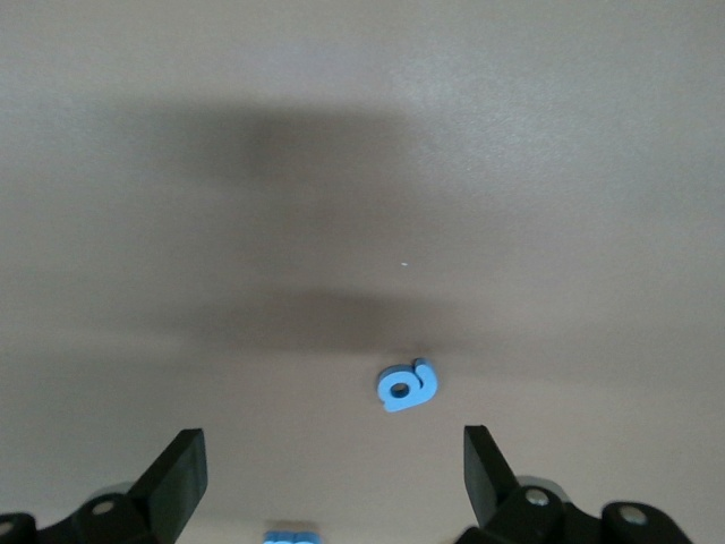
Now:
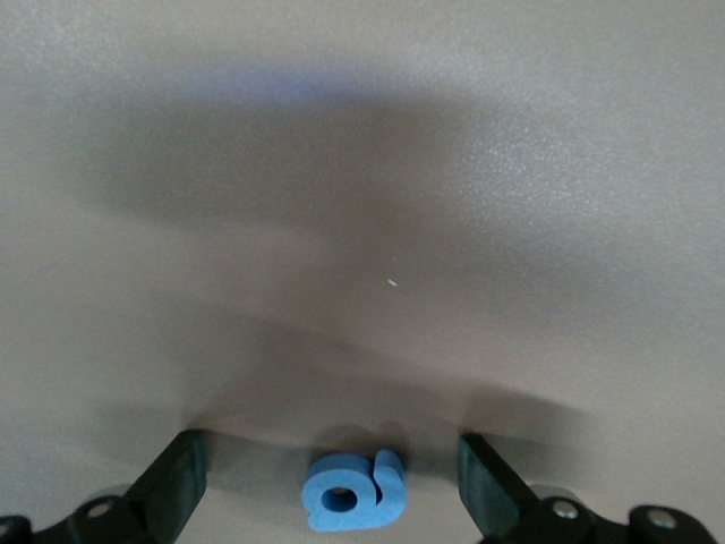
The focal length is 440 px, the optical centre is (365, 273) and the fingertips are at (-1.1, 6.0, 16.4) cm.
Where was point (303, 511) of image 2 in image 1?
[380, 401]
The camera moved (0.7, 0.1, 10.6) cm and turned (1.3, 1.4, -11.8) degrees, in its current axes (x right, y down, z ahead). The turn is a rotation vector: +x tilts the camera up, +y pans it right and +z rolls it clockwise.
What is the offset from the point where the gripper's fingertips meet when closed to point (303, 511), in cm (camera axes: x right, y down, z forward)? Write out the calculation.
Same point in image 1: (380, 401)
Lens distortion: small
With the camera's turn undone = (380, 401) rotated by (-1.3, -1.4, 11.8) degrees = (342, 411)
Parallax in y = 411 - 511 = -100 px
Pixels from centre = 411 - 273 = 138 px
Depth = (focal length * move down - pixels from centre * move ahead) / parallax = (440 * 0.1 - 138 * 10.6) / (-100) = (44 - 1462.8) / (-100) = -1418.8 / (-100) = 14.2 cm
Right of the camera = (x - centre x) * depth / focal length = (303 - 365) * 14.2 / 440 = -2.0 cm
Down from the camera = (y - centre y) * depth / focal length = (511 - 273) * 14.2 / 440 = 7.7 cm
From the fingertips = (right, down, depth) - fingertips = (-2.0, 7.7, 14.2) - (-1.1, 6.0, 16.4) = (-0.9, 1.7, -2.2) cm
Between the fingers? maybe
